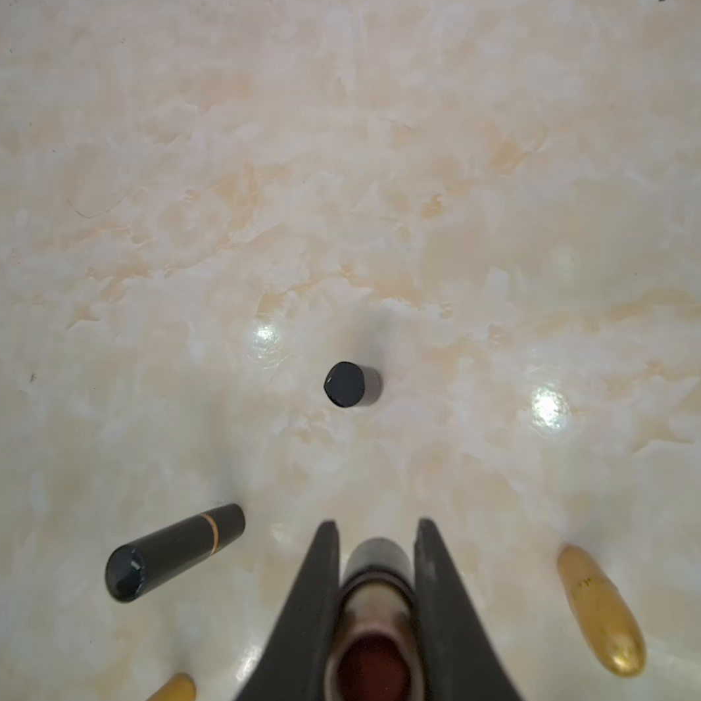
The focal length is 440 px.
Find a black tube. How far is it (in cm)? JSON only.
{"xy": [146, 561], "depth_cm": 17.5}
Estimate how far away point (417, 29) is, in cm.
28.9
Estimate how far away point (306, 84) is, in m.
0.301
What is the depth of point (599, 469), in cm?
21.4
